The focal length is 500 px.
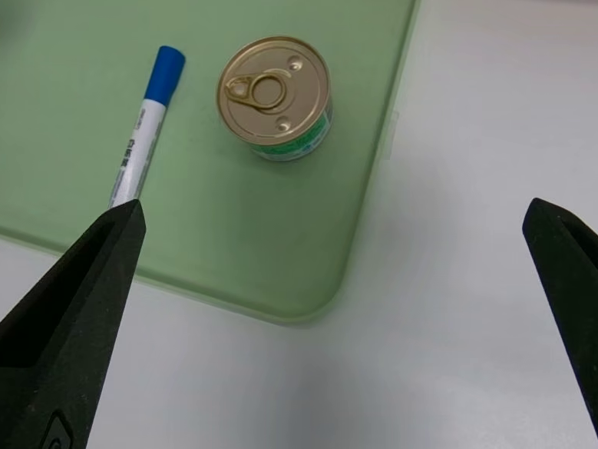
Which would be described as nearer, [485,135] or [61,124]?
[485,135]

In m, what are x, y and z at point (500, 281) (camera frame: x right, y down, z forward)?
(0.112, 0.031, 0.277)

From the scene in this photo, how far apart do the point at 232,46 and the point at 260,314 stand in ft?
0.588

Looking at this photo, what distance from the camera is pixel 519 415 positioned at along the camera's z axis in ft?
0.858

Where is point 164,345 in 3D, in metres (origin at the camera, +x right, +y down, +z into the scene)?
(-0.084, 0.075, 0.306)

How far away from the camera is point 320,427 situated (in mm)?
279

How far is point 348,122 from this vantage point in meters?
0.311

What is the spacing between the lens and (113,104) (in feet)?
1.135

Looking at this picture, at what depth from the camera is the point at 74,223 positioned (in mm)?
334

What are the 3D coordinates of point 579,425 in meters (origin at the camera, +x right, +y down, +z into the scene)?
(0.145, 0.104, 0.255)

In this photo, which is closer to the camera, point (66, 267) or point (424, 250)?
point (66, 267)

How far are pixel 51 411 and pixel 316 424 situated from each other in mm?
229

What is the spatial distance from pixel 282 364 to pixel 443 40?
21.9cm

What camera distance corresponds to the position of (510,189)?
285 mm

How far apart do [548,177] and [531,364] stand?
0.104 m

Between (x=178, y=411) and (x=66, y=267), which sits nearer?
(x=66, y=267)

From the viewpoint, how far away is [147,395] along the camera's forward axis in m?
0.301

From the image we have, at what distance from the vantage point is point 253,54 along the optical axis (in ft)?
0.954

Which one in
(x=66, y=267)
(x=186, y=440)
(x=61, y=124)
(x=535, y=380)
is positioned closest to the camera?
(x=66, y=267)

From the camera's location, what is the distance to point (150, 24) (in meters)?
0.353

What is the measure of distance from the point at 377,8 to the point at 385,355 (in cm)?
21.6

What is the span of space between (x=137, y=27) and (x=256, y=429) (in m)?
0.283

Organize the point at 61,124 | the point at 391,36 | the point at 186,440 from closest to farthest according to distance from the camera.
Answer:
the point at 186,440 → the point at 391,36 → the point at 61,124
